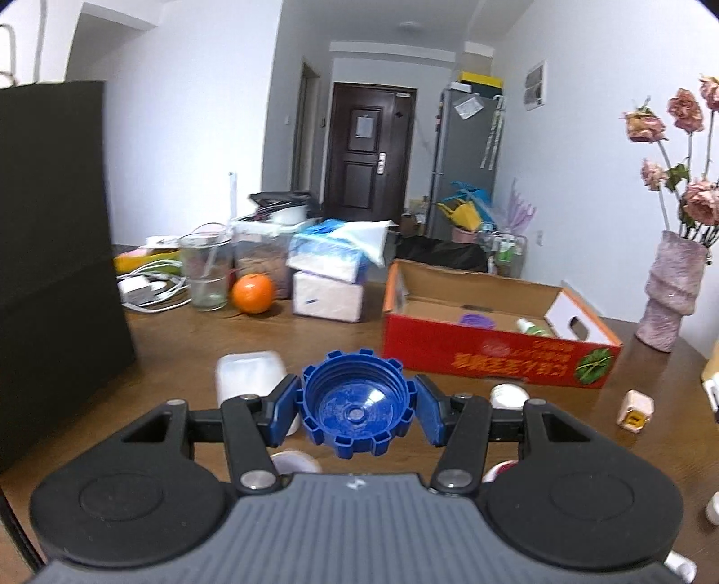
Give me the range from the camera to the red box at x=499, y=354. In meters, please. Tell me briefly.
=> In this image, the depth of the red box at x=499, y=354 is roughly 0.369 m.
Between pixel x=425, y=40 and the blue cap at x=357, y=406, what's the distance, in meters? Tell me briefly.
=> Taking depth into account, pixel x=425, y=40 and the blue cap at x=357, y=406 are 4.558 m apart.
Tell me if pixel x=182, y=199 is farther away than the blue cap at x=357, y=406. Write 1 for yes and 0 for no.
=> 1
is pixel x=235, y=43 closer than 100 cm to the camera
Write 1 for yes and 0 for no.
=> 0
